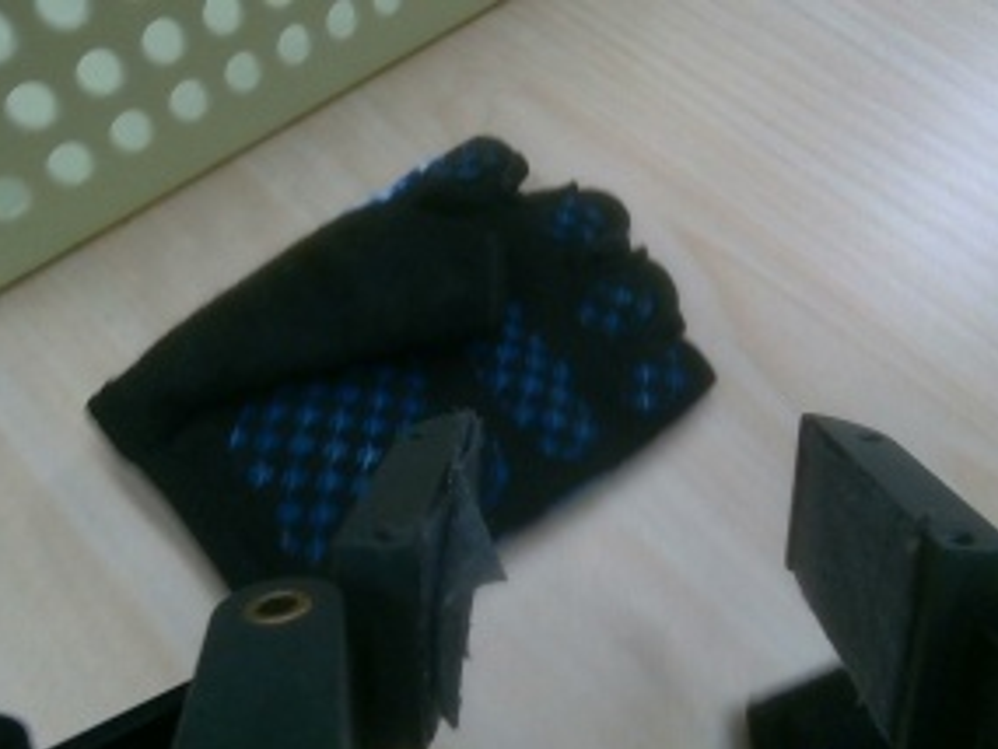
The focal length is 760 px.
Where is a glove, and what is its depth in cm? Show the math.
Location: (425, 351)
Opposite edges: (189, 530), (628, 242)
Size in the image = sqrt((628 - 189)^2 + (530 - 242)^2) = 525 px
Actual size ≈ 11.6 cm
Depth = focal length * actual size / size in the image = 760 * 11.6 / 525 = 16.8 cm
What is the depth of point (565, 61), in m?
0.23
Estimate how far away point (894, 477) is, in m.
0.08
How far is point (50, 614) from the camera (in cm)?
14.5
